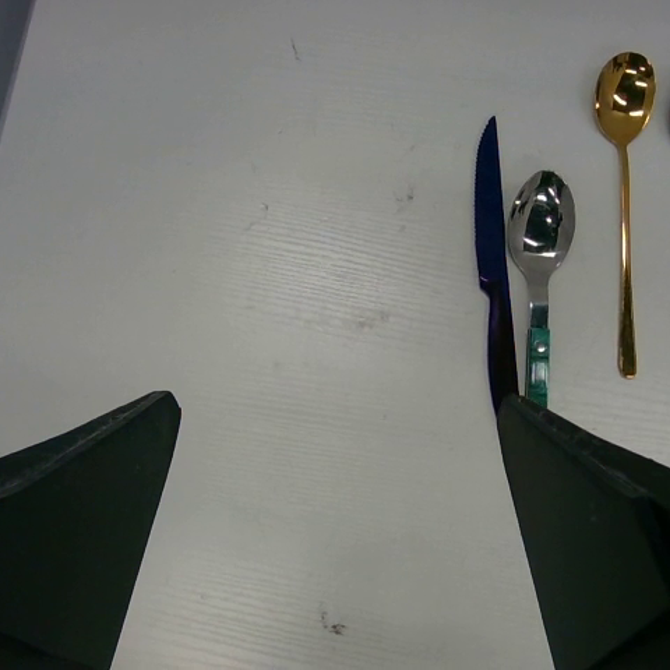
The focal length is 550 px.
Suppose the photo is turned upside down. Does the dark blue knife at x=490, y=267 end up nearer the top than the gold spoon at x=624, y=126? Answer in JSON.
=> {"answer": "yes"}
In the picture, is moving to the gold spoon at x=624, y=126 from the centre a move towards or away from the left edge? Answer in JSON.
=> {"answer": "away from"}
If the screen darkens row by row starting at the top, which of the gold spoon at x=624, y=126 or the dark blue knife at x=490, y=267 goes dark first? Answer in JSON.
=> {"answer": "the gold spoon"}
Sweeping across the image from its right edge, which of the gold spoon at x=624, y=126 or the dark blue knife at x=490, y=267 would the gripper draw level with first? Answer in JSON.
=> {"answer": "the gold spoon"}
